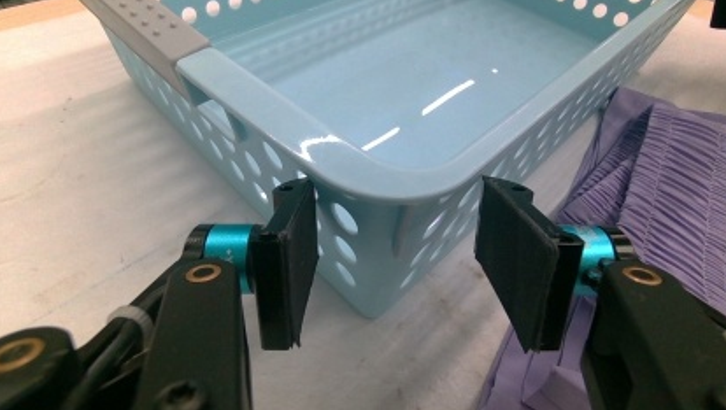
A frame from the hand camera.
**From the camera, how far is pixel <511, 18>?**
0.285 meters

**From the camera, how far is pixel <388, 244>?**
0.083 meters

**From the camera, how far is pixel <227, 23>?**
0.233 meters

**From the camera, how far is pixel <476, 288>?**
0.149 meters

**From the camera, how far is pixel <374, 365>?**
0.129 meters

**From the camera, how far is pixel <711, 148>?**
0.169 meters

